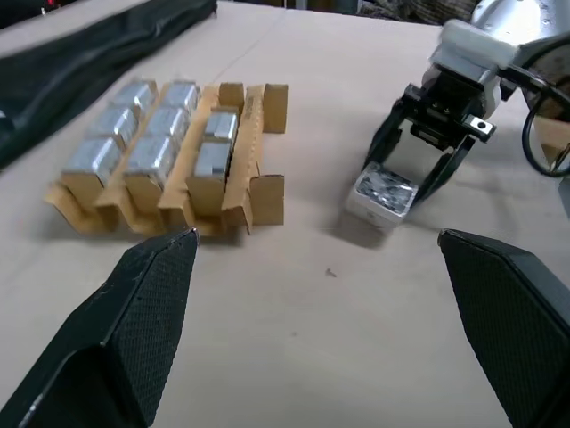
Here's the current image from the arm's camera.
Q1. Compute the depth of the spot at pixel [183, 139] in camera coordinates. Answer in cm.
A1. I'd say 28.9 cm.

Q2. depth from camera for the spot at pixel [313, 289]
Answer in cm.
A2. It's roughly 23.1 cm from the lens.

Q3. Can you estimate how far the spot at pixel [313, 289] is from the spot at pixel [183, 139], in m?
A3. It's about 0.162 m.

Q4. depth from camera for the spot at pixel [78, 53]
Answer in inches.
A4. Roughly 15.7 in from the viewpoint.

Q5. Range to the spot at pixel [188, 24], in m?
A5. Approximately 0.576 m.

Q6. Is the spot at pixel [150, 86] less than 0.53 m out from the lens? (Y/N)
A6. Y

